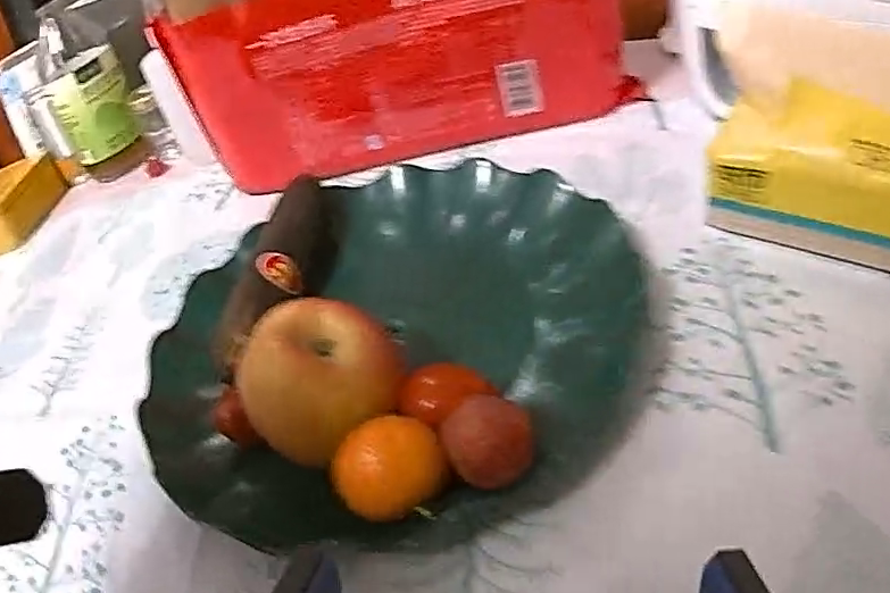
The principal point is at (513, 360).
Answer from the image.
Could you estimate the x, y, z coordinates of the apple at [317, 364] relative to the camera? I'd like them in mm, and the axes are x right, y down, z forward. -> (-72, -5, 243)
